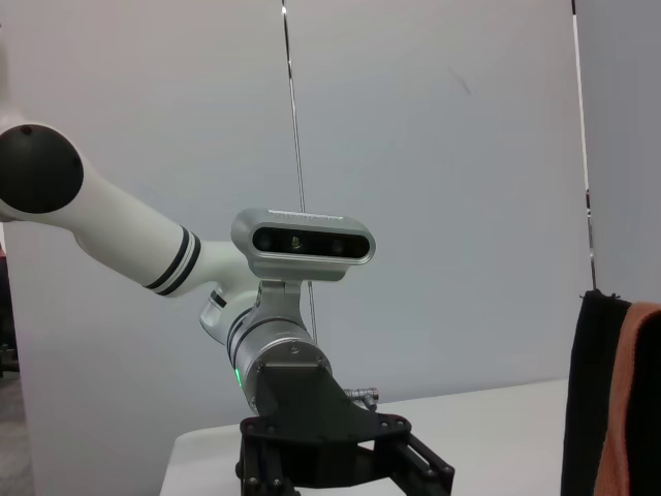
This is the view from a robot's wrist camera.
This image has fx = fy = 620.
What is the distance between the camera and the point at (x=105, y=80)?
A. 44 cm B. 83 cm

B

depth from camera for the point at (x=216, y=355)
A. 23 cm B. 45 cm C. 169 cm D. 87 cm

D

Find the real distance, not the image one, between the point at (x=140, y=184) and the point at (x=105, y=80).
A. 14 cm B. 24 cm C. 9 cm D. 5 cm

A

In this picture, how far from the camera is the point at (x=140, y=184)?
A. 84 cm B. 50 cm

A

